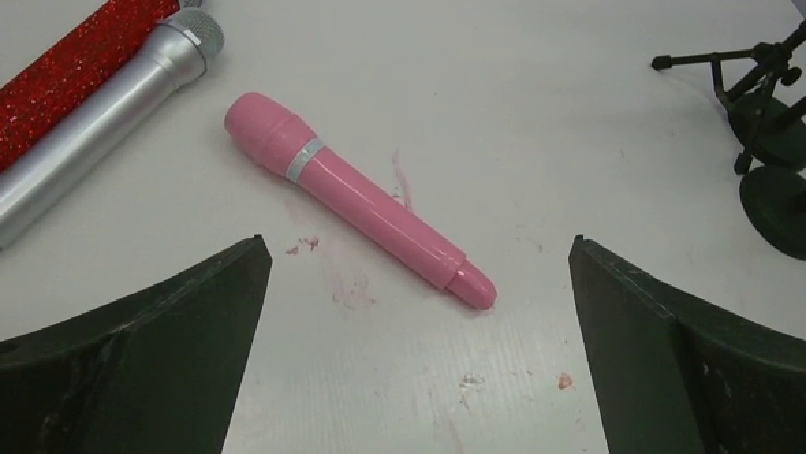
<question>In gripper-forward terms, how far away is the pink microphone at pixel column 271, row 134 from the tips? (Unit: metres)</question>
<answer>approx. 0.19 metres</answer>
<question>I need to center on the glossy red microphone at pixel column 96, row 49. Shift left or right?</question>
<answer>left</answer>
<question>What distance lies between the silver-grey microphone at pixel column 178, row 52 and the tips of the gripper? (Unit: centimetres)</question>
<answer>approx. 33 centimetres</answer>
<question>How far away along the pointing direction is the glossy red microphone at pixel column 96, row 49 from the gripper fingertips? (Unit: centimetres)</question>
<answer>approx. 23 centimetres</answer>
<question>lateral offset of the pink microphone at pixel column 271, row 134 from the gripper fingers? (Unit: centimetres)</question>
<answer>11 centimetres to the left</answer>
